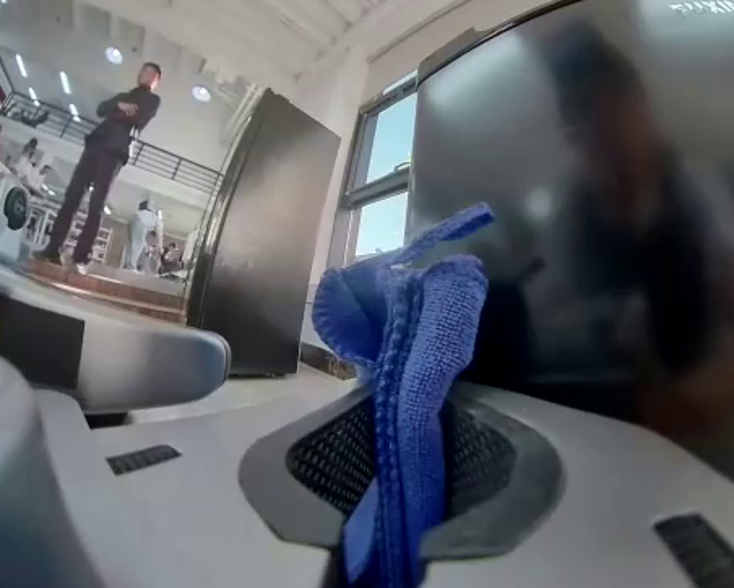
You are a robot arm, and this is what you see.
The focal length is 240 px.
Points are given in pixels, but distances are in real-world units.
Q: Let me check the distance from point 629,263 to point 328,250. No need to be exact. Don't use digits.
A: one hundred sixty-eight centimetres
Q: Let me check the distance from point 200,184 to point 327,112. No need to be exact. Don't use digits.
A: six hundred twenty-two centimetres
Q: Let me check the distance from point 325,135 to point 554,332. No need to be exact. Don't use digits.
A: one hundred eighteen centimetres
